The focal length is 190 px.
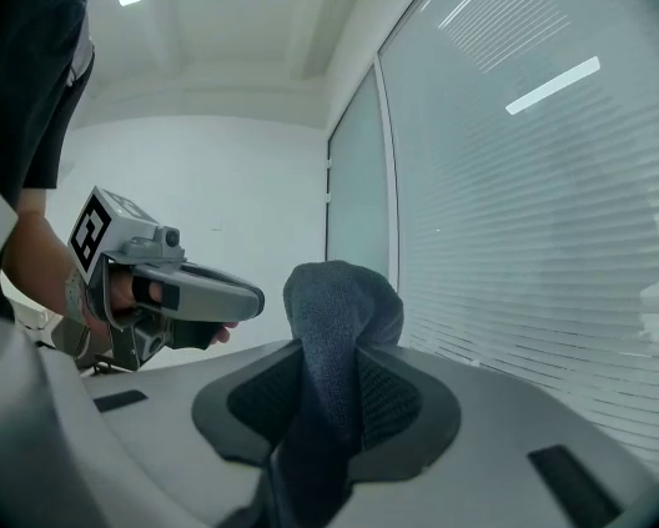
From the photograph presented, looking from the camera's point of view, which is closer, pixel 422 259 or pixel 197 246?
pixel 422 259

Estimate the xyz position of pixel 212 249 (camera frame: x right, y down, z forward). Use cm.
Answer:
(-90.1, -10.2, 131.1)

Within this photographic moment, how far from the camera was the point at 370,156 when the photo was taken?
860 mm

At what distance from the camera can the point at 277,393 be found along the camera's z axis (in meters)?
0.078

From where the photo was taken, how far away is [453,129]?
0.409 metres

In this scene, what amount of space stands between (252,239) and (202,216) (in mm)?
447

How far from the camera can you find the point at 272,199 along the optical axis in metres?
1.438

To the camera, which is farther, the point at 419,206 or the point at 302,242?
the point at 302,242

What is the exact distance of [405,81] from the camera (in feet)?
1.813

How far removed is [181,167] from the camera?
1205 mm

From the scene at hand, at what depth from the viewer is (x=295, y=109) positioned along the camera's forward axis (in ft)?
5.060

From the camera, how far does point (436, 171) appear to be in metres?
0.500

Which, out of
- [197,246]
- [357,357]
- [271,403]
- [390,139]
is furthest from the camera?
[197,246]

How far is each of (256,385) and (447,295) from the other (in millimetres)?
561

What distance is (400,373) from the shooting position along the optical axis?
0.066 m

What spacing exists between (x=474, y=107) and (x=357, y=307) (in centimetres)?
61.5

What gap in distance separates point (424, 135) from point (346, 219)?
2.269 feet

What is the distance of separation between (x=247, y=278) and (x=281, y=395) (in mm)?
1446

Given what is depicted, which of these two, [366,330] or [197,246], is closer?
[366,330]

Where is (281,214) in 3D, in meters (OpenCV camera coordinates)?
(-0.391, -0.402, 1.461)

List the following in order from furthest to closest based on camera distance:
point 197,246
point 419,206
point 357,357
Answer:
point 197,246 > point 419,206 > point 357,357

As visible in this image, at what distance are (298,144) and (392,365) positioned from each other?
1.844 metres

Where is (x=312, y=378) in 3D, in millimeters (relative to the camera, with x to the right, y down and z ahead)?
(-9, 61, 93)
